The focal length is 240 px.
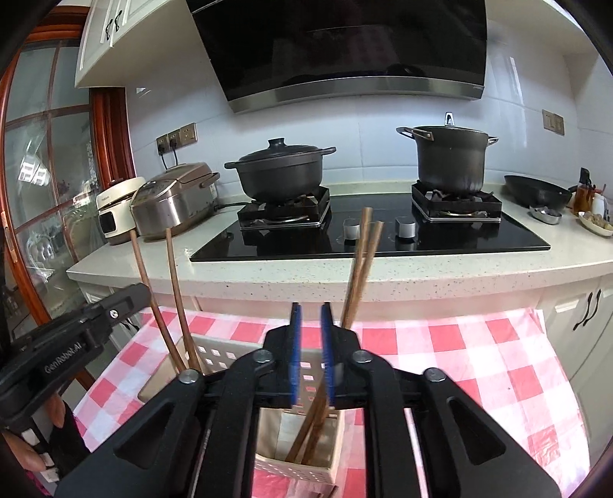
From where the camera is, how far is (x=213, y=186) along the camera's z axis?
32.01 inches

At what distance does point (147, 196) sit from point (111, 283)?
290 millimetres

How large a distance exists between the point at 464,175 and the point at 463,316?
1.050 ft

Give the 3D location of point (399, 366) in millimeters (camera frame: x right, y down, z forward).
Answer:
(129, 159, 288)

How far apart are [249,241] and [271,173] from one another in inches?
6.46

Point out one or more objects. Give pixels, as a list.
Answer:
- caddy [303, 466]

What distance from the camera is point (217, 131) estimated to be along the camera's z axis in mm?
851

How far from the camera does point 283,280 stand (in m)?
0.364

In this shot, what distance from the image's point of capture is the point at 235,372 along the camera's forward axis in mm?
68

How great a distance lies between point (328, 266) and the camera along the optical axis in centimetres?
38.4

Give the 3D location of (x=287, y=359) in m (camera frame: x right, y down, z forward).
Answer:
(-0.008, 0.039, 0.080)

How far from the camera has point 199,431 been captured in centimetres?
5.0

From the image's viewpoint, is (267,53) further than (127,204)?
No

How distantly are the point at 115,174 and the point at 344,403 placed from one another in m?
1.482

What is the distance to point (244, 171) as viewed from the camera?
545 millimetres

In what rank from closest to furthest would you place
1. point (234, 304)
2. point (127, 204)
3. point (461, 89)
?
1. point (234, 304)
2. point (461, 89)
3. point (127, 204)

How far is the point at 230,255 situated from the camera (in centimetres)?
46.7

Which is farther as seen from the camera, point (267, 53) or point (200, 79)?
point (200, 79)
